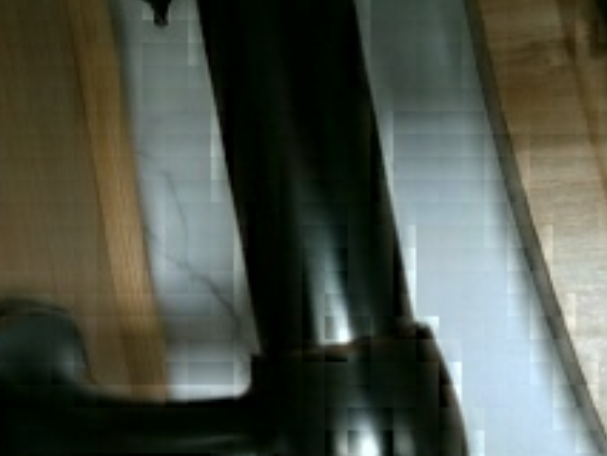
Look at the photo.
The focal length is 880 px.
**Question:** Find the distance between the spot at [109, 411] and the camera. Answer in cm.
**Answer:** approximately 11.7 cm

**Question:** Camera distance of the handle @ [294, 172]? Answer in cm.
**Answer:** approximately 11.3 cm

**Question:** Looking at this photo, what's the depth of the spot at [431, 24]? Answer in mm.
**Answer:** approximately 202 mm

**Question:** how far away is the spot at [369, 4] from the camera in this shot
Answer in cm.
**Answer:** approximately 20.3 cm

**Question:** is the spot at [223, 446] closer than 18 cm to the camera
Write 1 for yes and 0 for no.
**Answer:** 1

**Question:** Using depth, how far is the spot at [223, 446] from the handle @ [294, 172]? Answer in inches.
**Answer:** approximately 1.5 in

